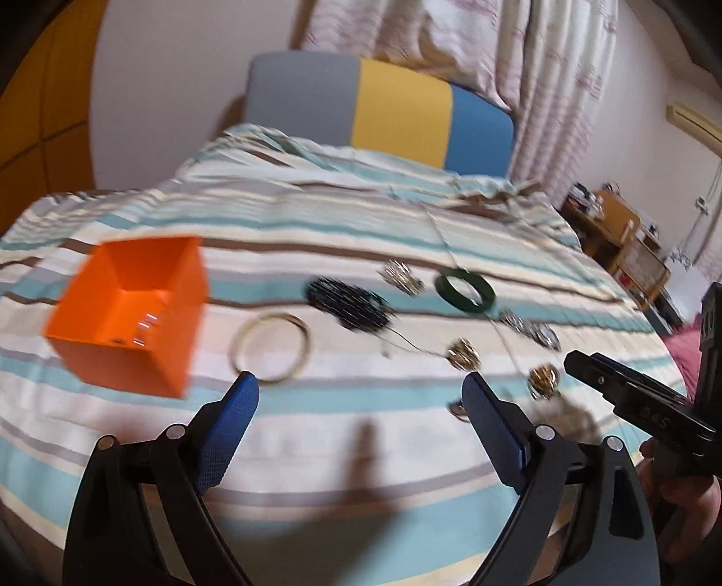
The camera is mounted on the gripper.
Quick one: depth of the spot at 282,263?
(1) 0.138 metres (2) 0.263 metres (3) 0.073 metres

(2)

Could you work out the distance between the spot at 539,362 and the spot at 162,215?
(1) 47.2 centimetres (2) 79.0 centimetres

(1)

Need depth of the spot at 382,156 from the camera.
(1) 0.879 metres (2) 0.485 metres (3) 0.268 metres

(1)

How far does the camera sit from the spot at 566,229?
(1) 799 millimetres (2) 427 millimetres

(1)

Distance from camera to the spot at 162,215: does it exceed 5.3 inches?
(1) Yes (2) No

(1)

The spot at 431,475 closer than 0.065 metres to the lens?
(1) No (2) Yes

(1)

